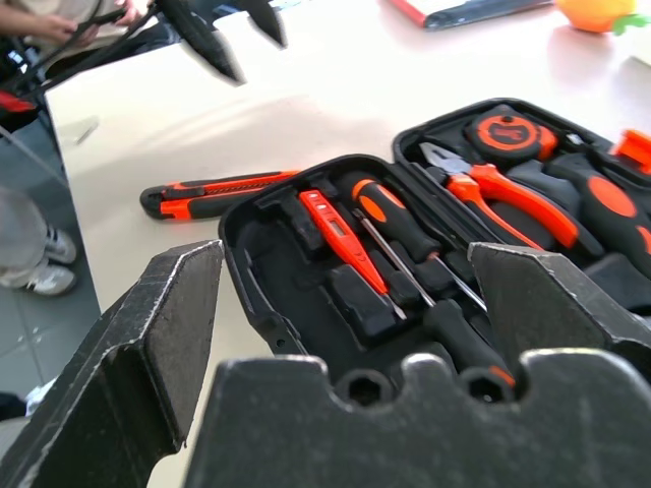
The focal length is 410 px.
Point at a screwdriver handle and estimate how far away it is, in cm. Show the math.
Position in the image: (382, 207)
Endpoints: (378, 228), (403, 203)
Size in pixels = sqrt((403 - 378)^2 + (228 - 203)^2) = 35 px
Actual size ≈ 2.4 cm
Distance = focal length * actual size / size in pixels = 410 * 2.4 / 35 = 28.1 cm
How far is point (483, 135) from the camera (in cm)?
30.4
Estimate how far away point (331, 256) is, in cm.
26.3
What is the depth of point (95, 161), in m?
0.38
